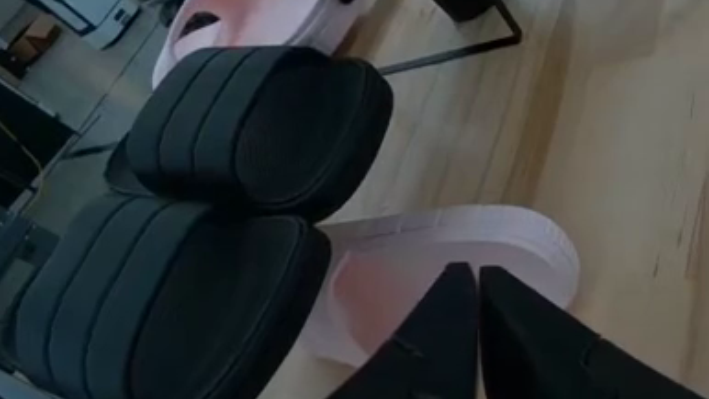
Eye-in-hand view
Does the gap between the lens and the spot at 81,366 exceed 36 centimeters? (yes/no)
No
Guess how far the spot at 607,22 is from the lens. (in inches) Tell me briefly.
Looking through the camera, the spot at 607,22 is about 18.1 inches away.
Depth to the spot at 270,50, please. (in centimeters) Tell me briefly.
The camera is separated from the spot at 270,50 by 31.0 centimeters.
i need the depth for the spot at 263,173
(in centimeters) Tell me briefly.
The estimated depth of the spot at 263,173 from the camera is 27.3 centimeters.
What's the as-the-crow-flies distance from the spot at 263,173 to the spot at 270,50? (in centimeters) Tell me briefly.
The spot at 263,173 and the spot at 270,50 sit about 7.4 centimeters from each other.
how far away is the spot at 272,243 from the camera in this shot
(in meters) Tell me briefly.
The distance between the lens and the spot at 272,243 is 0.255 meters.
